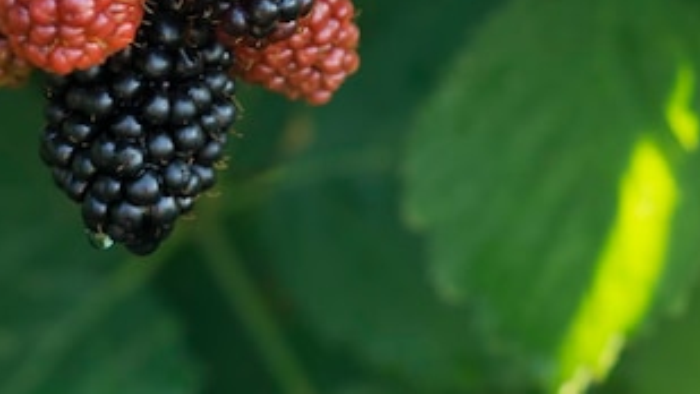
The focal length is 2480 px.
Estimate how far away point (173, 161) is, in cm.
26.1
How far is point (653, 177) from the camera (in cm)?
35.2
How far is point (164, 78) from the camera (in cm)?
26.3
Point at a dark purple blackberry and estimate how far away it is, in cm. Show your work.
Position in the image: (141, 127)
Opposite edges: (94, 236), (191, 21)
Apparent size = sqrt((191 - 94)^2 + (236 - 21)^2) = 236 px
True size ≈ 2.5 cm
Depth = focal length * true size / apparent size = 2480 * 2.5 / 236 = 26.3 cm
